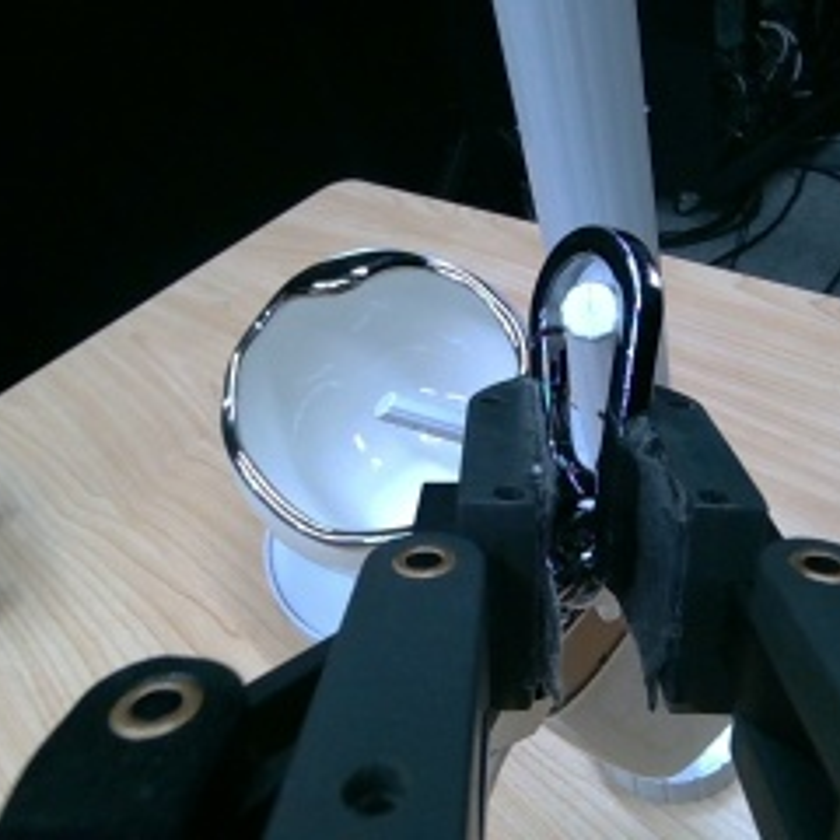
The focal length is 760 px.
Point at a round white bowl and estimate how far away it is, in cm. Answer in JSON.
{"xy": [355, 404], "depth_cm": 34.8}
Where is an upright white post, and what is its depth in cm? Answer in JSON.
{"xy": [572, 106], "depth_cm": 11.7}
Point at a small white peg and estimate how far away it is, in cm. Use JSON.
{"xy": [586, 313], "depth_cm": 10.6}
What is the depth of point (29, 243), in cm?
101.5
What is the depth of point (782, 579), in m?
0.070
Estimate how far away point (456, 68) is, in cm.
141.3
